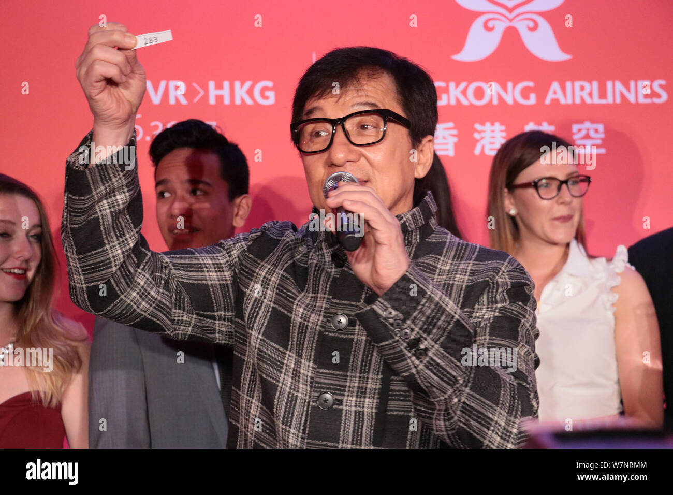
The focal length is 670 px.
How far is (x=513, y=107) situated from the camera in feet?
8.59

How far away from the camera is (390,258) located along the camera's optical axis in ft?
3.88

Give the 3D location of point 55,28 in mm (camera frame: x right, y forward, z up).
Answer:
(-1050, 2488, 816)

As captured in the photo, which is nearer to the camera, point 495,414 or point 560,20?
point 495,414

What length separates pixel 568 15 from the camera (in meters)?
2.56

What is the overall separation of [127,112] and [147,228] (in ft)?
4.70

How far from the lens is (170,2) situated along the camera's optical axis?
2.49 meters

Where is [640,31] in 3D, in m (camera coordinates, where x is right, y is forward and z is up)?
(1.18, 2.59, 0.84)

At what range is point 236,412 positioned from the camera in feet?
4.77

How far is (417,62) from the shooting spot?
8.43 ft

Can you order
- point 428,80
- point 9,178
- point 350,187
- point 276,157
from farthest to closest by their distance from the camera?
point 276,157 → point 9,178 → point 428,80 → point 350,187

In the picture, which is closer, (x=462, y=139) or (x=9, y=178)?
(x=9, y=178)

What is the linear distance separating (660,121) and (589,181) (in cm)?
37

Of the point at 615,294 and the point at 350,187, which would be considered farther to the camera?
the point at 615,294

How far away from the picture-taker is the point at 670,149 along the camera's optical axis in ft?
8.71

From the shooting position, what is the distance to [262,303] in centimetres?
144

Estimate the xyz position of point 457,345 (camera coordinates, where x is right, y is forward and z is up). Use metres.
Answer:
(0.22, 1.19, -0.17)

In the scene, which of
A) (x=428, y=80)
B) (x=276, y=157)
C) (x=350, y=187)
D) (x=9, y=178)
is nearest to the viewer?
(x=350, y=187)

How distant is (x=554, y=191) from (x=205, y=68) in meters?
1.42

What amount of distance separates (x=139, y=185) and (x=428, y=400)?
2.24 ft

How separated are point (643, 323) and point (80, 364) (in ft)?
6.52

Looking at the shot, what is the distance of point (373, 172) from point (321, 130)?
15 cm

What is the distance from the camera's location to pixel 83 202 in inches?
48.5
